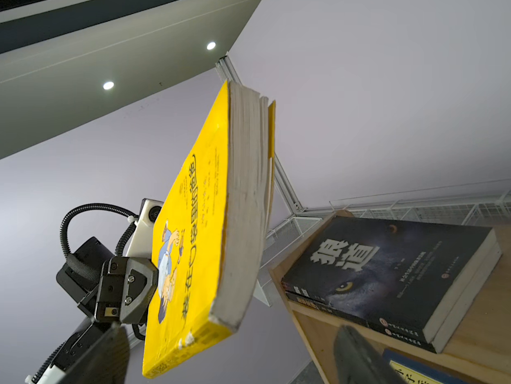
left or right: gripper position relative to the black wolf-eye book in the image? left
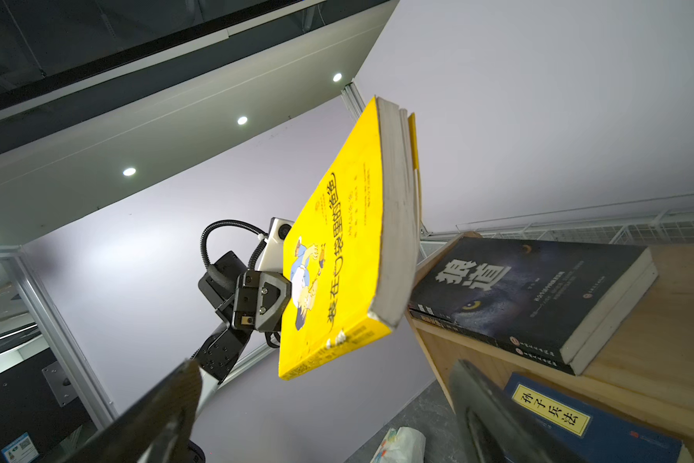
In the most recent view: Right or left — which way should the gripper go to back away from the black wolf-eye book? left
